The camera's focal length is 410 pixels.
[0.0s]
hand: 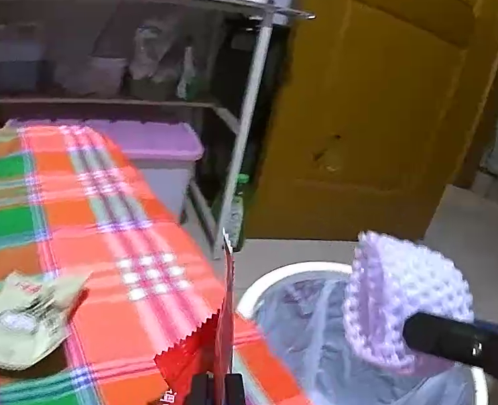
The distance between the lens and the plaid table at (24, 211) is 310 mm.
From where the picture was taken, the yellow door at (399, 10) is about 1102 mm away.
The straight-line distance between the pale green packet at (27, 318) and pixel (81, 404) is 60 mm.
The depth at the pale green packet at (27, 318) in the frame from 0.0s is 198 mm.
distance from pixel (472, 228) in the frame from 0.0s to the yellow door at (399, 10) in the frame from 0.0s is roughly 1400 mm
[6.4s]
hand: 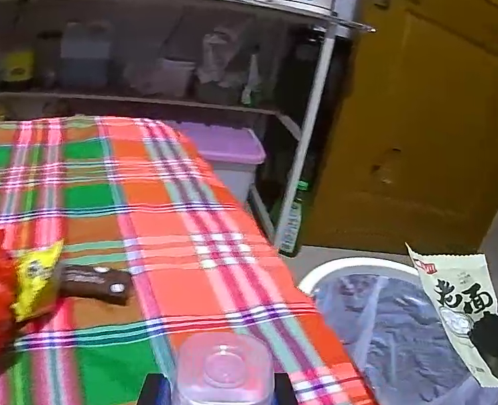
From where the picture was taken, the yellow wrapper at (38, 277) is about 200 mm away.
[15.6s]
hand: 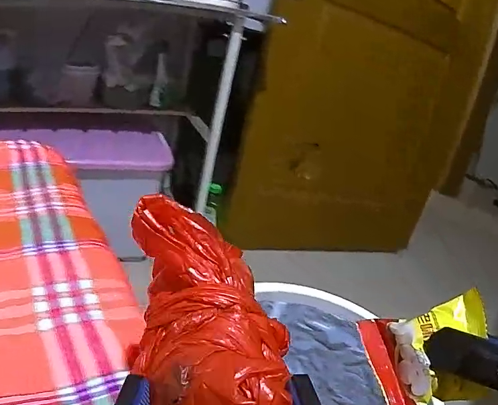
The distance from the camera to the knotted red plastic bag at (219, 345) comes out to 113 mm.
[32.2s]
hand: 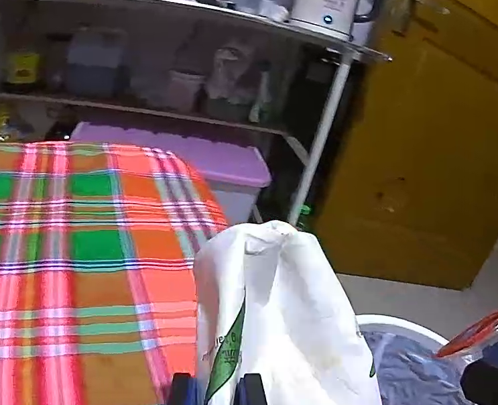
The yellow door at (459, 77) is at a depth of 1097 mm.
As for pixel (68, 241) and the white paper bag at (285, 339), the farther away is pixel (68, 241).
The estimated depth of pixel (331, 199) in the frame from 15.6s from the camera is 1361 mm.
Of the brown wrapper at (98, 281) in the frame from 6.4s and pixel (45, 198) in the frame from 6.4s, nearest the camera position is the brown wrapper at (98, 281) in the frame from 6.4s.
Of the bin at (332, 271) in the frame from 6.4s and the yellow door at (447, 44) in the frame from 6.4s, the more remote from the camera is the yellow door.
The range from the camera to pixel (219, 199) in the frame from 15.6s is 1165 mm.
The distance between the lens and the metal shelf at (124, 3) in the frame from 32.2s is 820 mm.
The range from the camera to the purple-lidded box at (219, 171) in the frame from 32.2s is 1045 mm.
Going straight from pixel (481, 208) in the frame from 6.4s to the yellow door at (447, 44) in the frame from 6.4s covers 677 mm.
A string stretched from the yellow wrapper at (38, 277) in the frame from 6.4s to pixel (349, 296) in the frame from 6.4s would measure 334 mm.
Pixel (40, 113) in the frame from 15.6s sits 1134 mm from the camera.
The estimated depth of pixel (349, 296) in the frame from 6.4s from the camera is 437 mm.
